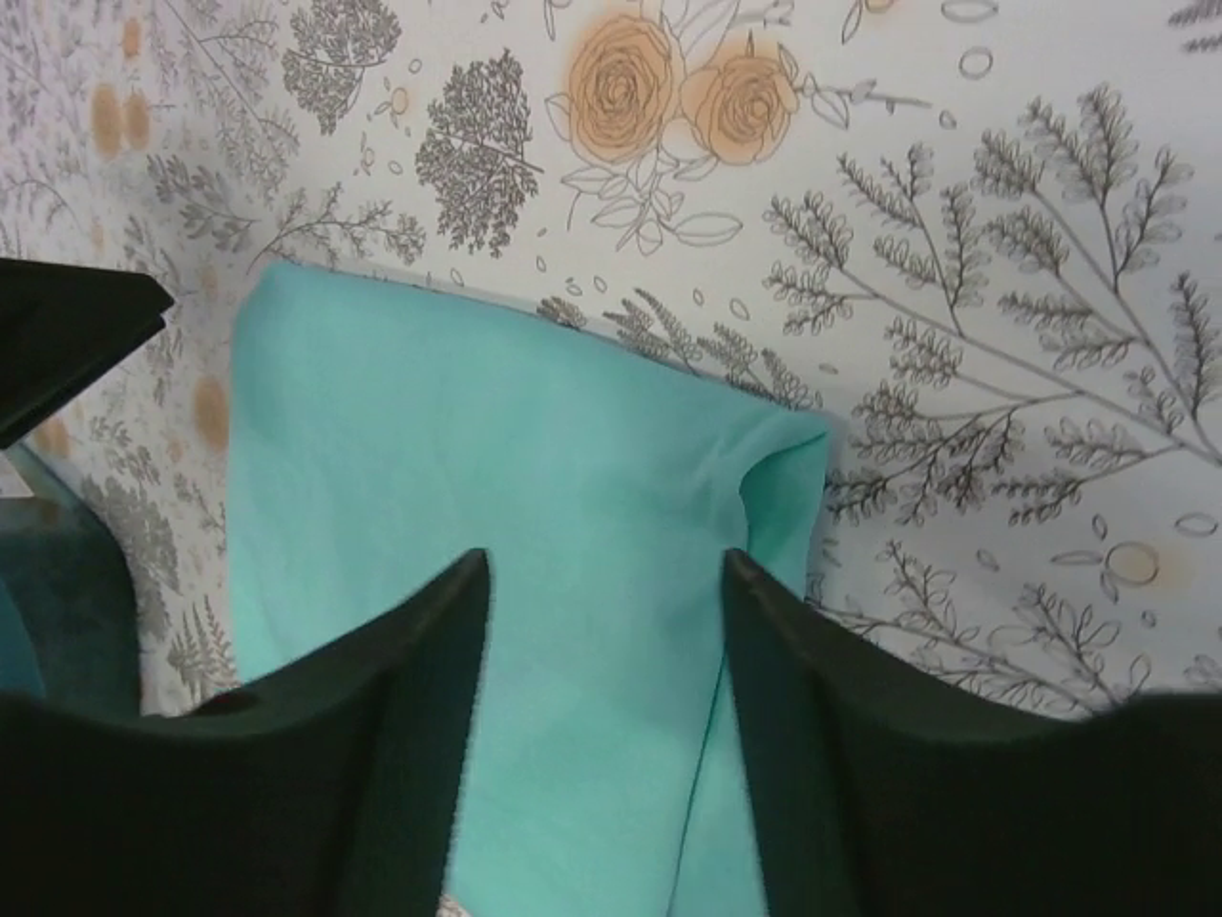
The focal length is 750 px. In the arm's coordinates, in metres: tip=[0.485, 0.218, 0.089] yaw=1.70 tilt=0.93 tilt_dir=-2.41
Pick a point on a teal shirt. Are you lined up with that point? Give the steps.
Teal shirt: pixel (480, 423)
Where the gripper would land if lowered straight down: (725, 521)
Gap right in the picture ≈ -0.088 m
Gap up in the picture ≈ 0.020 m
Picture right, in the arm's axes = (cos(yaw), sin(yaw)) = (cos(1.70), sin(1.70)) = (-0.129, 0.992)
Picture up, in the arm's axes = (-sin(yaw), cos(yaw)) = (-0.992, -0.129)
Move = gap right × picture right + gap up × picture up = -0.088 × (-0.129, 0.992) + 0.020 × (-0.992, -0.129) = (-0.008, -0.090) m
New position = tip + move = (0.485, 0.218) + (-0.008, -0.090) = (0.477, 0.128) m
Length of the move = √((-0.008)² + (-0.090)²) = 0.090 m
Lined up (within 0.02 m)? 0.090 ≥ 0.02, so no
